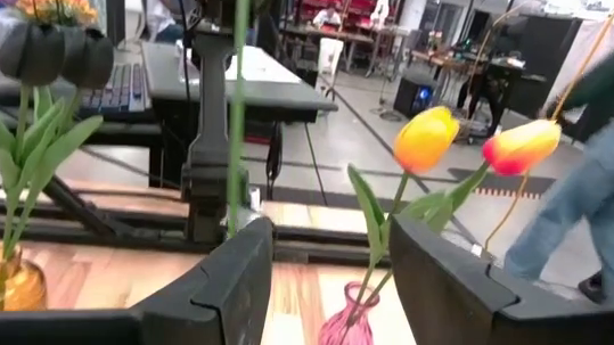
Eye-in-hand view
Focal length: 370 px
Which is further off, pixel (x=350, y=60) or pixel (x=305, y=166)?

Pixel (x=350, y=60).

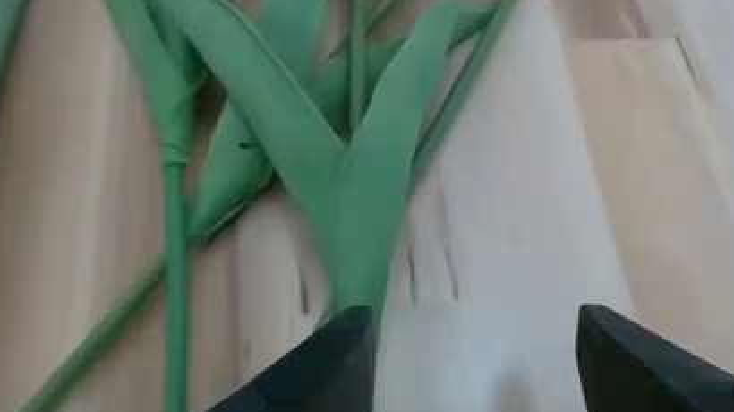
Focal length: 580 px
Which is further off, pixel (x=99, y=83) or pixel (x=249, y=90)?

Pixel (x=99, y=83).

